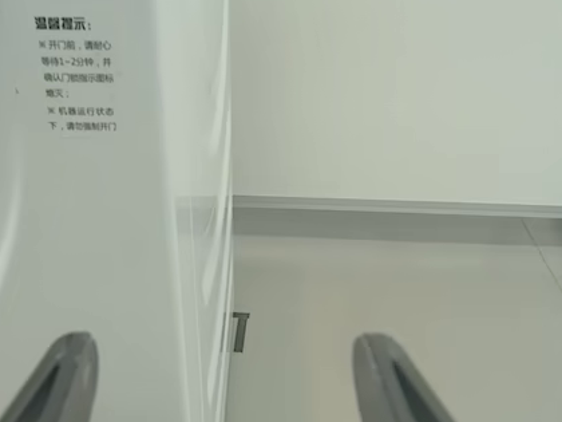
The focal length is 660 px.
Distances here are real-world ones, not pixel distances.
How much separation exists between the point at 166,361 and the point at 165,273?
0.185 feet

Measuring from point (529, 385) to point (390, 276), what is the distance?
0.939 feet

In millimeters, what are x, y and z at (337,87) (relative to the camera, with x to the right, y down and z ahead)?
(73, -166, 975)

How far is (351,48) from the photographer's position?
955 millimetres

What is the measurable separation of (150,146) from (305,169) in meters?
0.738

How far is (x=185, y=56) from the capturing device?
0.321 metres

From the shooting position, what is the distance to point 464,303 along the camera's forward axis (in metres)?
0.956

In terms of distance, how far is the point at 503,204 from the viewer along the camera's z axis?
1.051 meters

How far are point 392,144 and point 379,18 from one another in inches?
6.76

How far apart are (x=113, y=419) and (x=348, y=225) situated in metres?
0.849

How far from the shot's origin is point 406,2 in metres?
0.934

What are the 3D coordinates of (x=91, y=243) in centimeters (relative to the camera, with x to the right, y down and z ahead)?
(-9.1, 1.4, 30.9)

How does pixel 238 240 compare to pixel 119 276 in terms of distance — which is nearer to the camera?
pixel 119 276

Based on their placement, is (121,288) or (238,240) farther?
(238,240)

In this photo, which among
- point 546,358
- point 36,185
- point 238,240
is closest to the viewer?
point 36,185

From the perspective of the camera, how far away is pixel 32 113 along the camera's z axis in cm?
28.1

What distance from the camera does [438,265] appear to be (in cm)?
105.0

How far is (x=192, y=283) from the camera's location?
1.217 feet

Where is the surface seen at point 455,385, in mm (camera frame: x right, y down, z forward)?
(208, 207, 788)

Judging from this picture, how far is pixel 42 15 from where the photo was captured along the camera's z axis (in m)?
0.266

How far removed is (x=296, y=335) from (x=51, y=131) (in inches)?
24.88

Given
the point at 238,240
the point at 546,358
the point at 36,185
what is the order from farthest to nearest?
1. the point at 238,240
2. the point at 546,358
3. the point at 36,185
